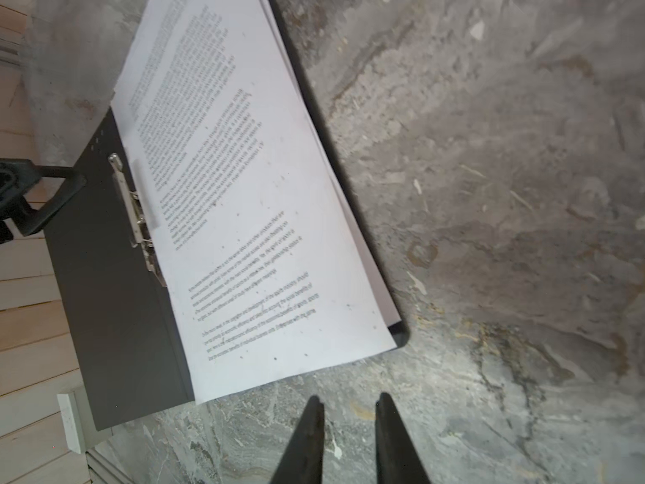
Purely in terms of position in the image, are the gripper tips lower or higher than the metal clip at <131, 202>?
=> Lower.
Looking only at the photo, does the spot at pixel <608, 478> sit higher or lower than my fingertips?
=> Lower.
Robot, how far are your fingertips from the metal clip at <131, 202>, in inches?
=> 11.7 in.
